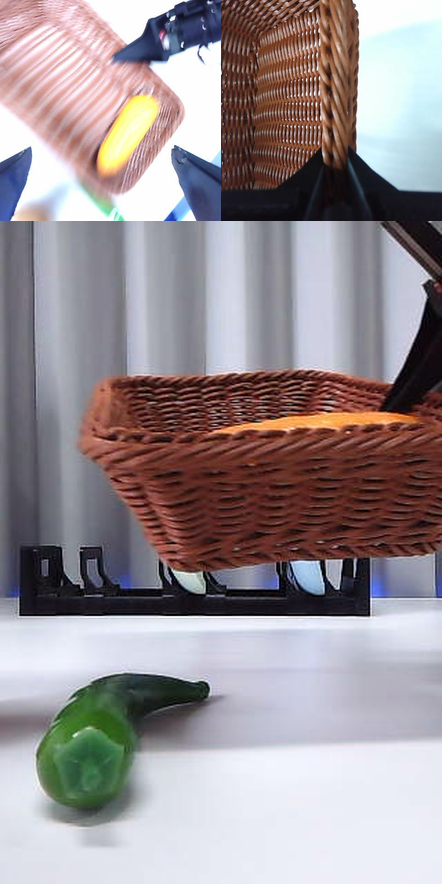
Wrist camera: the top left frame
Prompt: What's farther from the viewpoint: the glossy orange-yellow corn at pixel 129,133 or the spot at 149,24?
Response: glossy orange-yellow corn at pixel 129,133

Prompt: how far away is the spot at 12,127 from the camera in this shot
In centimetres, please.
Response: 35.8

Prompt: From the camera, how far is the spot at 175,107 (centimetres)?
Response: 36.4

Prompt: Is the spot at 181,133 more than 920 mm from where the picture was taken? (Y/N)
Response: N.

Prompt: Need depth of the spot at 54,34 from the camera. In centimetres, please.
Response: 36.4

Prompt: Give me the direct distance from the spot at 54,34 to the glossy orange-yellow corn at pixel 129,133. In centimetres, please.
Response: 21.7

